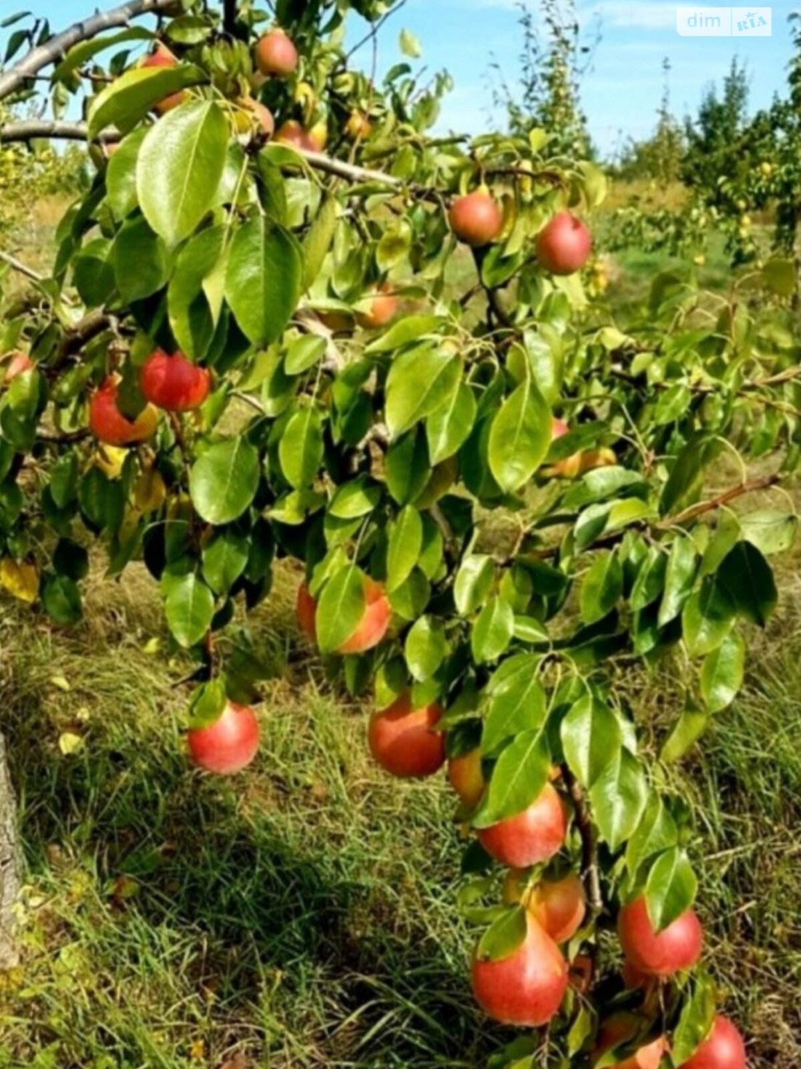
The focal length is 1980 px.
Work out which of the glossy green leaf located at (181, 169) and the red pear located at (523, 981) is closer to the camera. The glossy green leaf.
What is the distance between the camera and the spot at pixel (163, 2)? 1.92 metres.
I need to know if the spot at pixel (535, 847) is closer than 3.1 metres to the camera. Yes.
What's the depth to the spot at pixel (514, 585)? 1.41 metres.
